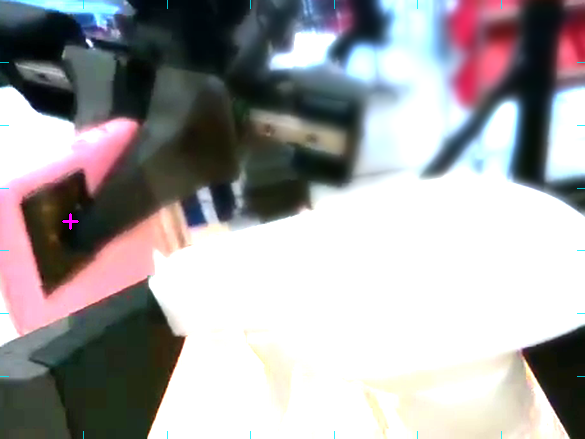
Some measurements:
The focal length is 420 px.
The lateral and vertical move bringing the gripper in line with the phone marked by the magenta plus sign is 3.8 inches left and 0.1 inches up.
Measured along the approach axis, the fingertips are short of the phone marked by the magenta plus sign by 1.5 inches.
